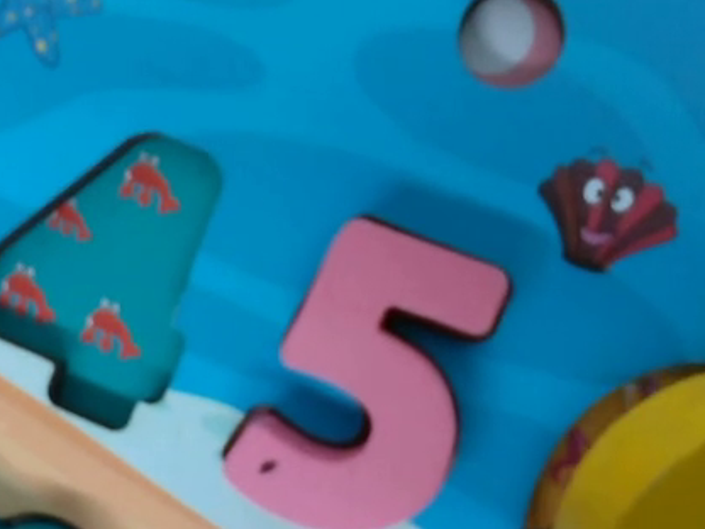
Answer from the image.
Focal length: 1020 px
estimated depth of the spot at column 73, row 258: 14.1 centimeters
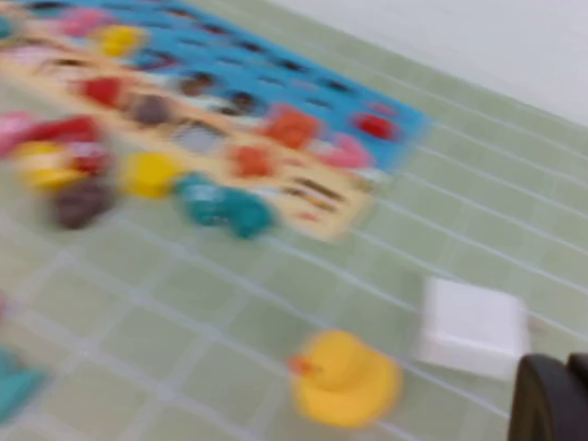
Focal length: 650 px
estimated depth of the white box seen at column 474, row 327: 33.8 centimeters
